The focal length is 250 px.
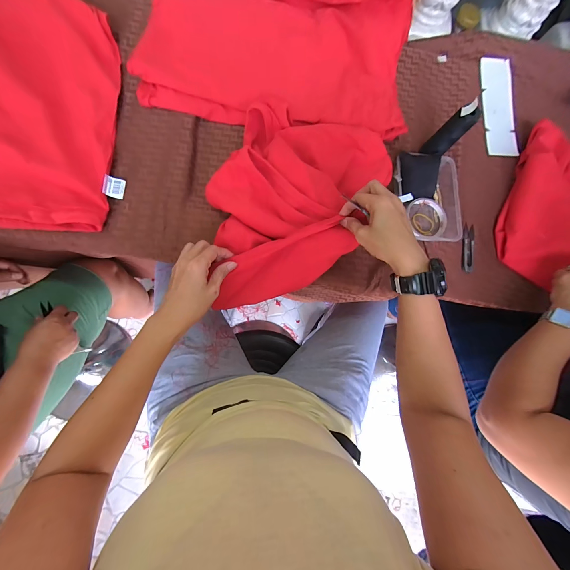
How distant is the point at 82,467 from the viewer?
0.945 ft

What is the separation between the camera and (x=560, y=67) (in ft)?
1.859

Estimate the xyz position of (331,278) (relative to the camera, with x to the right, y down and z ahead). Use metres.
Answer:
(0.087, -0.012, 0.474)

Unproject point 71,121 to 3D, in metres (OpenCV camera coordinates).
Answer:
(-0.358, -0.275, 0.428)

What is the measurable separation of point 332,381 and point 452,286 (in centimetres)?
30.4

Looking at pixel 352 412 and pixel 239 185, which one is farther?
pixel 352 412

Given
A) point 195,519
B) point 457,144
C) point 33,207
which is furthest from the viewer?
point 457,144

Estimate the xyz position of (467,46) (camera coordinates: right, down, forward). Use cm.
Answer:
(42.0, -54.7, 58.5)

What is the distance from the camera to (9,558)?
193 millimetres

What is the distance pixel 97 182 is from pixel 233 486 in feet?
1.545

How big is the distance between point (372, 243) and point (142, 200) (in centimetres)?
38.5

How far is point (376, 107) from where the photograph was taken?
0.493 meters

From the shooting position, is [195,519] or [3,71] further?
[3,71]

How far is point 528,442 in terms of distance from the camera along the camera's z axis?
0.374m

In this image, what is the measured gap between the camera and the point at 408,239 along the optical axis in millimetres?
331

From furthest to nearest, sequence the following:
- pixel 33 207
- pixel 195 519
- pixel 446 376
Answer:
pixel 33 207 > pixel 446 376 > pixel 195 519

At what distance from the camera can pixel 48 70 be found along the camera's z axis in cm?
43.5

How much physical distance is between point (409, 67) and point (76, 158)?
2.255 ft

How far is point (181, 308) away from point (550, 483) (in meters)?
0.560

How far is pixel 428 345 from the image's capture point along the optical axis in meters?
0.328

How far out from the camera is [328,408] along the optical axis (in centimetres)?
47.8

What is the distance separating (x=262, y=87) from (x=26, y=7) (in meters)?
0.417
